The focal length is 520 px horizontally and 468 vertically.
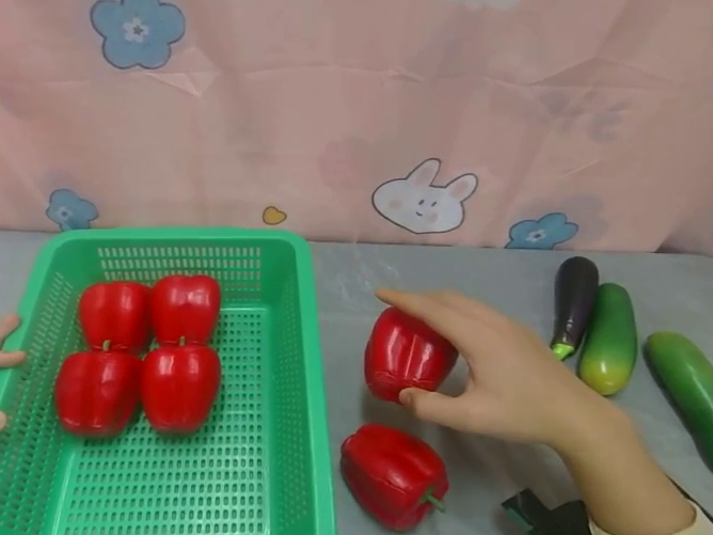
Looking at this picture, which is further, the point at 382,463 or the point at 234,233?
the point at 234,233

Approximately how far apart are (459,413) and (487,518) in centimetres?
16.6

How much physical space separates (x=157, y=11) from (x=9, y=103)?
0.627 feet

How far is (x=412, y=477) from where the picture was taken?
16.25 inches

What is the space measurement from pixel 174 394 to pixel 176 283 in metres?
0.134

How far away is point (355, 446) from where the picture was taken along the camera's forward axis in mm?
443

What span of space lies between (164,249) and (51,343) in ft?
0.502

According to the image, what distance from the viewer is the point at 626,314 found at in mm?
611

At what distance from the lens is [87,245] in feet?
1.569

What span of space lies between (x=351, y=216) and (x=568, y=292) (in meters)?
0.274

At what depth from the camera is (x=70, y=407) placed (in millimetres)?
412

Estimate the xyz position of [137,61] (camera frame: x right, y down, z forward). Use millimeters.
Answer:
(-215, -224, 491)

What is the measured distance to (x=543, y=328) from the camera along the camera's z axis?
63.8cm

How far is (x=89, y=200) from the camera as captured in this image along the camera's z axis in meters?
0.611

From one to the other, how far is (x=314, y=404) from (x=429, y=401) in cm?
9.1

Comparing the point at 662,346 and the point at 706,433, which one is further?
the point at 662,346

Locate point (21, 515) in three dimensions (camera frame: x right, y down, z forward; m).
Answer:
(-0.262, 0.216, 0.363)

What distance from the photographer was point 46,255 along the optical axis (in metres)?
0.464

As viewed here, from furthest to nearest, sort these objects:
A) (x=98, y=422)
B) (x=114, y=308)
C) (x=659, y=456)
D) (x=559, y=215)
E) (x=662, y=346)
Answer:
(x=559, y=215) → (x=662, y=346) → (x=659, y=456) → (x=114, y=308) → (x=98, y=422)

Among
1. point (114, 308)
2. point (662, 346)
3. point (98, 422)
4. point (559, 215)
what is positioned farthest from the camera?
point (559, 215)

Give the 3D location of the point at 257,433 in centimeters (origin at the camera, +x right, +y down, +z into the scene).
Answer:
(-9.5, 17.8, 48.2)

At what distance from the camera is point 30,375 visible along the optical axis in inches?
15.96

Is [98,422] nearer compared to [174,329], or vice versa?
[98,422]
